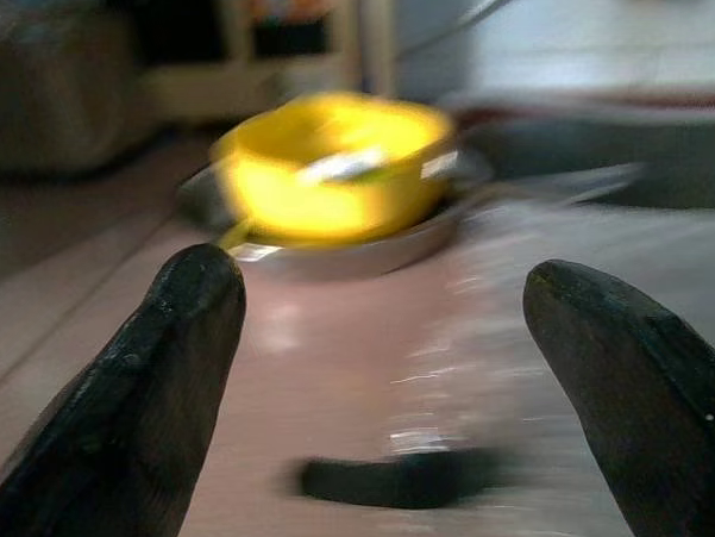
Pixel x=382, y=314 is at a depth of 0.20 m.
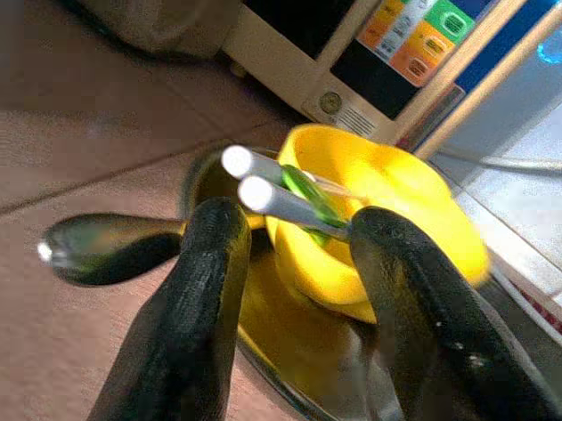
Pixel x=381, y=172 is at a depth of 0.24 m.
